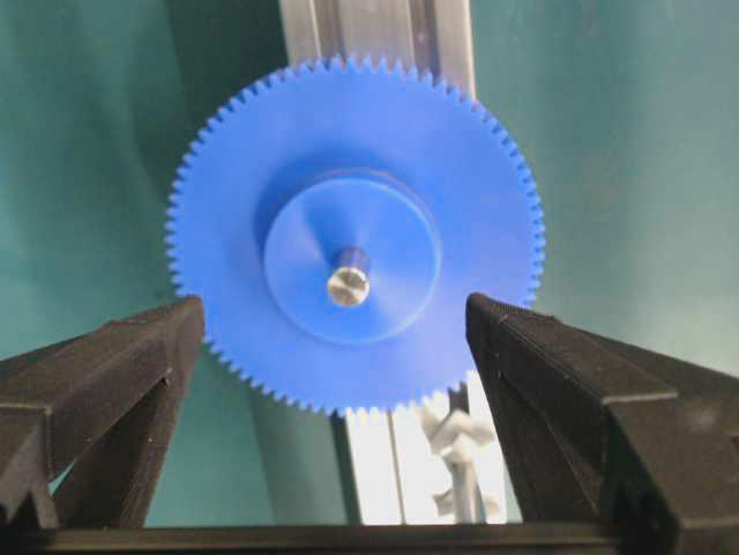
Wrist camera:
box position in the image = box not visible
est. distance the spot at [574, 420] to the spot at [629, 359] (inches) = 0.6
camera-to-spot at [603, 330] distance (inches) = 11.7
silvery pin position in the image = [348, 283]
